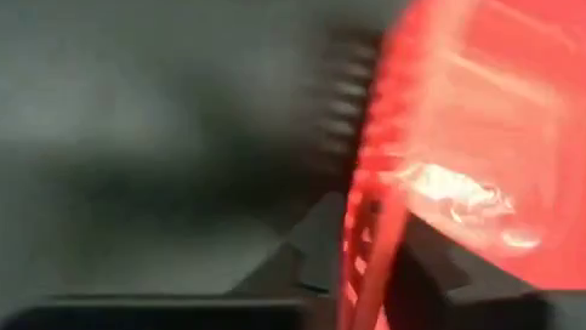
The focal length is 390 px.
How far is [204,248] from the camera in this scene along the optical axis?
135mm

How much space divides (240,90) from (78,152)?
5.3cm

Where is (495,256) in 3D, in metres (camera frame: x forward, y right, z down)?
(0.141, 0.074, 0.034)

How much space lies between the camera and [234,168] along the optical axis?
133 millimetres

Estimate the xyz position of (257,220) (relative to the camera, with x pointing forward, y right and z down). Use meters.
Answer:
(0.136, -0.012, 0.018)

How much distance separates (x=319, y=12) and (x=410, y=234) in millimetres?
86

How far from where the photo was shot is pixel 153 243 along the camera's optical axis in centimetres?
13.2

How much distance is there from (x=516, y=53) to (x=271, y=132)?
0.093 meters

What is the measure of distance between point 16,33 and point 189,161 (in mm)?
62

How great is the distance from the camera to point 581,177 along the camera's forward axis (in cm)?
14.6

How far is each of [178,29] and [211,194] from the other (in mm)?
54

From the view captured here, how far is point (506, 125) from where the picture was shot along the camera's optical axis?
0.139 m

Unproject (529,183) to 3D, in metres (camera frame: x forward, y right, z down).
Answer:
(0.142, 0.089, 0.007)

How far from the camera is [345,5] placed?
0.132 m

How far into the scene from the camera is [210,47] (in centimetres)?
12.8

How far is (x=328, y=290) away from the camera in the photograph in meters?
0.062

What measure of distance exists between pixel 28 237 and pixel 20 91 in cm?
4.4

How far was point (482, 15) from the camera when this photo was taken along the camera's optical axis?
0.132 m
